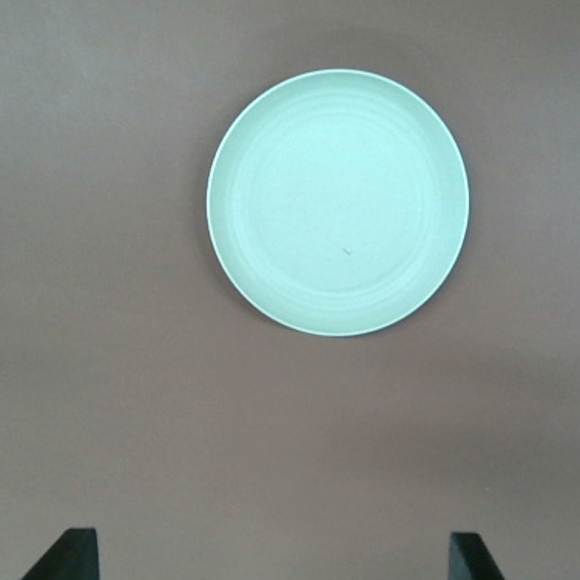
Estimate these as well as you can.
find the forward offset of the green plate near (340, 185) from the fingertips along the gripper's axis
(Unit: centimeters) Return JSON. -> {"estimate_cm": 38.3}
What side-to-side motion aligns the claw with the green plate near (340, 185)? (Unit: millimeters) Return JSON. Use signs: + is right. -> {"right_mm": 33}
